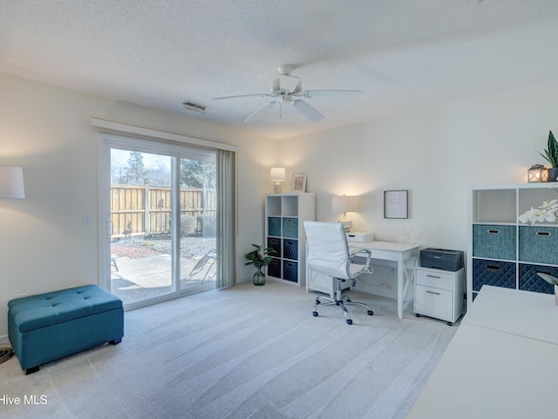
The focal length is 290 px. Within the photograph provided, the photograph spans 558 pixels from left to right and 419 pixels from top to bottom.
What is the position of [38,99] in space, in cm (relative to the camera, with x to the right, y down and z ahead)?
(-228, -104, 266)

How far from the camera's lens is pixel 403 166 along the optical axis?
149 inches

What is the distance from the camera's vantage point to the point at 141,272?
3.47 meters

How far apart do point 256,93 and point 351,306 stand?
8.89ft

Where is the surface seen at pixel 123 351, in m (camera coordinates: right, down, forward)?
(-1.33, 1.21, 2.41)

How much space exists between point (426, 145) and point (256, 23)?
265cm

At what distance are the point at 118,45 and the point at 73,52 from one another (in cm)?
40

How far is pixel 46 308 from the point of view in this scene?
2254mm

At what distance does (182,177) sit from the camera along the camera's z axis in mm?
3861

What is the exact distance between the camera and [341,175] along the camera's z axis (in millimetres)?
4363

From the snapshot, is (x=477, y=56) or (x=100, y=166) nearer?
(x=477, y=56)

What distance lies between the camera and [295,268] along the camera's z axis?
4391 mm

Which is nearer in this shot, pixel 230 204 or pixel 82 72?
pixel 82 72

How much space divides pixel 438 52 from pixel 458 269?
6.90 ft

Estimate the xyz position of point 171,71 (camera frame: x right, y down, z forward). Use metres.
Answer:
(-0.96, -1.22, 2.52)

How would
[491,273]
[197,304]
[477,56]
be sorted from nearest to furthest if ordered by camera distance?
[477,56], [491,273], [197,304]

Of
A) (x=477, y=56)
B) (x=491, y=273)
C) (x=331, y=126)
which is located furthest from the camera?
(x=331, y=126)

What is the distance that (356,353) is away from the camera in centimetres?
242

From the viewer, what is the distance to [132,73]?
8.30 ft

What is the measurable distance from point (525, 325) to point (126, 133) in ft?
12.1

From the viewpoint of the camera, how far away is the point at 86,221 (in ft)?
9.78

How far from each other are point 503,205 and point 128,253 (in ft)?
13.6

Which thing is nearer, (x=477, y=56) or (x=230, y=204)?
(x=477, y=56)
